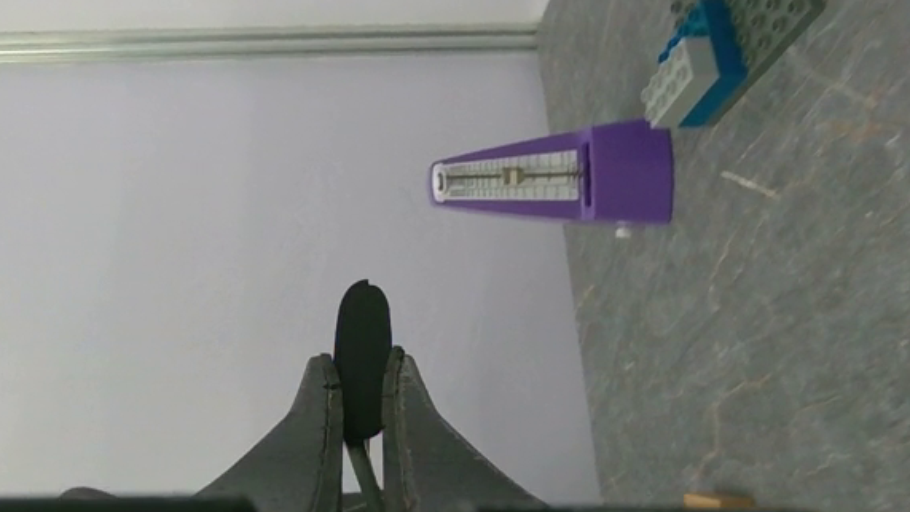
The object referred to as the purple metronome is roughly 204 mm long.
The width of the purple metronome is 71 mm.
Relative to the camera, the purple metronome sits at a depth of 595 mm.
